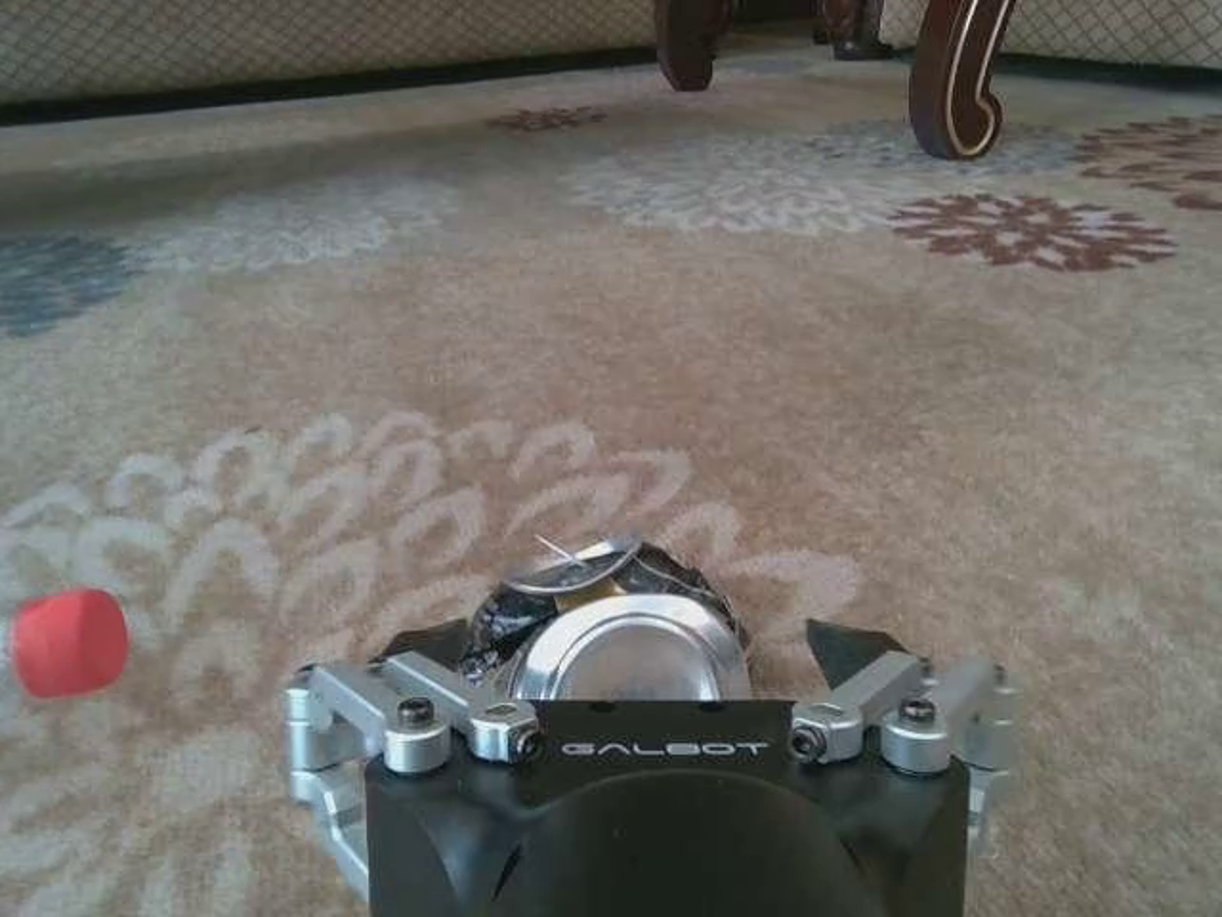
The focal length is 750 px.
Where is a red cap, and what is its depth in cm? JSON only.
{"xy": [71, 644], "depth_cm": 22.0}
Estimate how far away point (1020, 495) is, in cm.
32.2
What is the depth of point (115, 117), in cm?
148.7
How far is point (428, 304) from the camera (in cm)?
54.3
